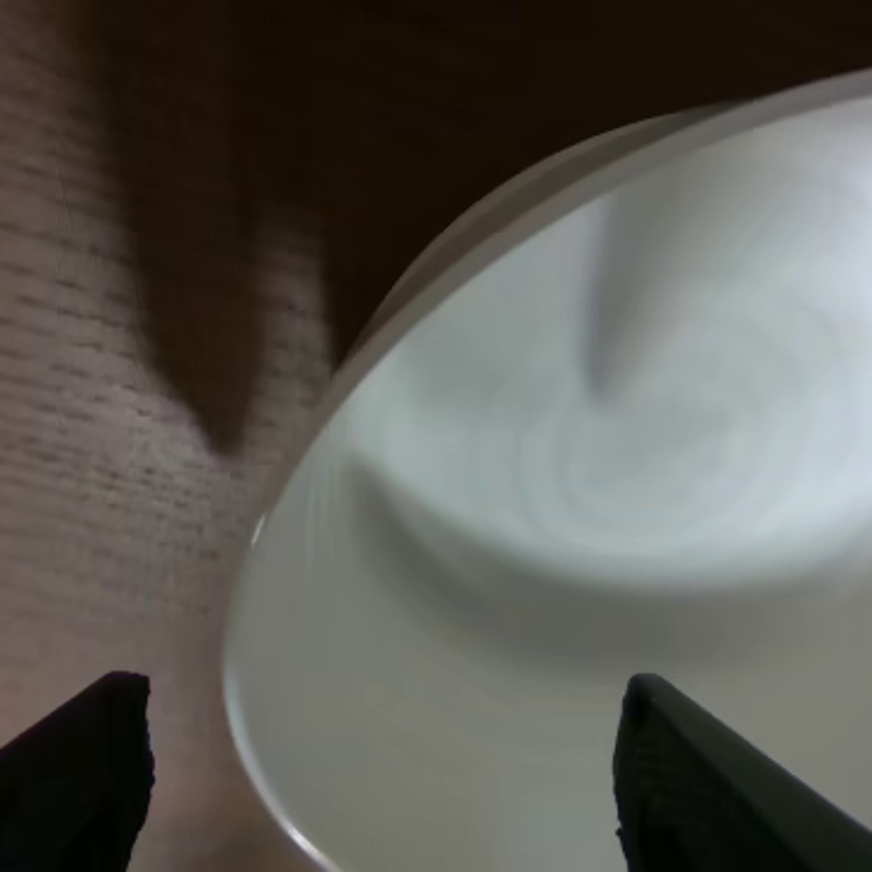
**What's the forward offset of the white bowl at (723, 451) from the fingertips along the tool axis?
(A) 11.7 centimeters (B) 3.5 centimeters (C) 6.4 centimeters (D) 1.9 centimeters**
B

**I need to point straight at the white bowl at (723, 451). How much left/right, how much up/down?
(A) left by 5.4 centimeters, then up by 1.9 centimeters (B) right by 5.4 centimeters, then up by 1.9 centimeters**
B

